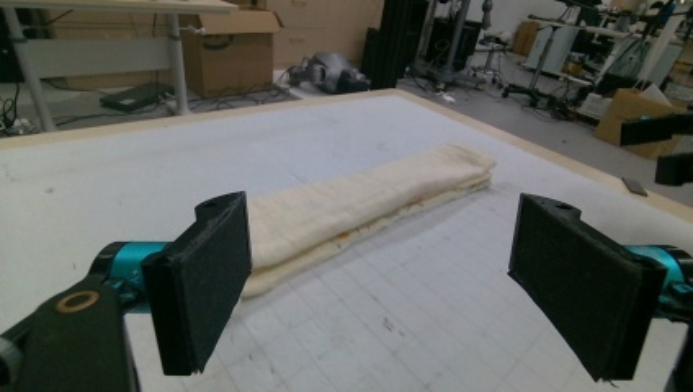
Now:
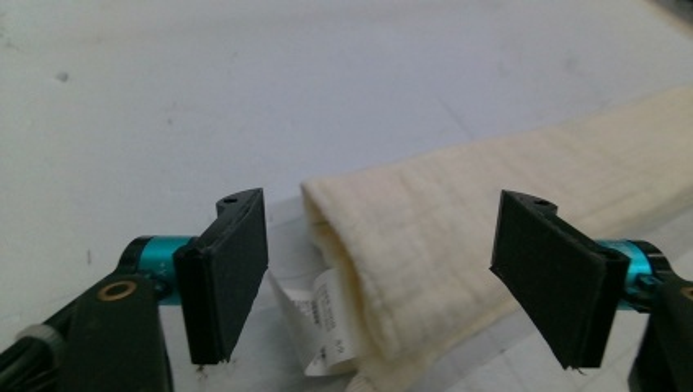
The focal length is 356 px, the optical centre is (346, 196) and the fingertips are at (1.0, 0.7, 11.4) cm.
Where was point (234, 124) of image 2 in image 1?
[161, 200]
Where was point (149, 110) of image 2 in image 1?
[106, 199]
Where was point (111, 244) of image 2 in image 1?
[87, 259]
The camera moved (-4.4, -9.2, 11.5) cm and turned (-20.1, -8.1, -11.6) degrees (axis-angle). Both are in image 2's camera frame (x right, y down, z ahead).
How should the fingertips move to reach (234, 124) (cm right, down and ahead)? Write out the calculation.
Match in image 1: (161, 200)
Lens distortion: small
With the camera's turn undone = (161, 200) rotated by (20.1, 8.1, 11.6) degrees = (226, 41)
Shift in y = 41 - 124 = -83 px
Pixels from centre = 41 - 196 = -155 px
Depth = (focal length · move down - pixels from centre · move ahead) / shift = (356 · (-9.2) - (-155) · 11.5) / (-83) = (-3275.2 - (-1782.5)) / (-83) = -1492.7 / (-83) = 18.0 cm
Right of the camera = (x - centre x) · depth / focal length = (234 - 346) · 18.0 / 356 = -5.7 cm
Down from the camera = (y - centre y) · depth / focal length = (124 - 196) · 18.0 / 356 = -3.6 cm
Offset = (right, down, depth) - fingertips = (-5.7, -3.6, 18.0) - (1.0, 0.7, 11.4) = (-6.7, -4.3, 6.6) cm
If I closed now, would that point be between the fingertips? no
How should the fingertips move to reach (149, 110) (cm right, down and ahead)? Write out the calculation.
Match in image 1: (106, 199)
Lens distortion: small
With the camera's turn undone = (106, 199) rotated by (20.1, 8.1, 11.6) degrees = (174, 30)
Shift in y = 30 - 110 = -80 px
Pixels from centre = 30 - 196 = -166 px
Depth = (focal length · move down - pixels from centre · move ahead) / shift = (356 · (-9.2) - (-166) · 11.5) / (-80) = (-3275.2 - (-1909)) / (-80) = -1366.2 / (-80) = 17.1 cm
Right of the camera ≈ -9.6 cm
Down from the camera ≈ -4.2 cm
Offset = (right, down, depth) - fingertips = (-9.6, -4.2, 17.1) - (1.0, 0.7, 11.4) = (-10.6, -4.9, 5.7) cm
If I closed now, would that point be between the fingertips? no
